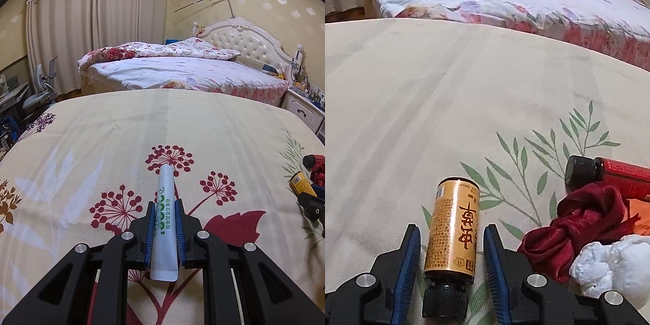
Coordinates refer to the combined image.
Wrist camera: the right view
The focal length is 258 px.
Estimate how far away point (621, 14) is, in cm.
64.6
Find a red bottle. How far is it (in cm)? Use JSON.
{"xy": [625, 177], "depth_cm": 13.6}
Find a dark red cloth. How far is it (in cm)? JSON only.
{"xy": [581, 221], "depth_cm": 11.9}
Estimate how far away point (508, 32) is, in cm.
31.5
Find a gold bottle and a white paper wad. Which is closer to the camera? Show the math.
Gold bottle: at (454, 209), depth ≈ 11.6 cm
White paper wad: at (618, 267), depth ≈ 9.1 cm
Depths: 9.1 < 11.6
Closer to the camera: white paper wad
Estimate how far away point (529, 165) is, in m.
0.17
